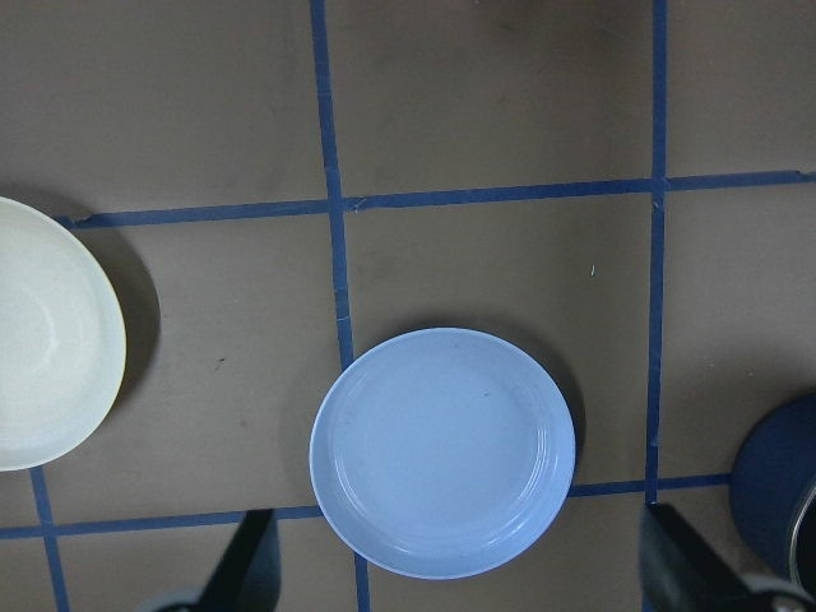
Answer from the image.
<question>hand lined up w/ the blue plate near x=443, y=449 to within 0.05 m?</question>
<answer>no</answer>
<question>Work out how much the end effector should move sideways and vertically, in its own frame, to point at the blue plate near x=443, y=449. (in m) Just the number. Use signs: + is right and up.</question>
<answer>0.013, -0.089</answer>
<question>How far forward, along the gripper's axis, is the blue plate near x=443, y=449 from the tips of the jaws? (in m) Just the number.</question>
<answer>0.300</answer>
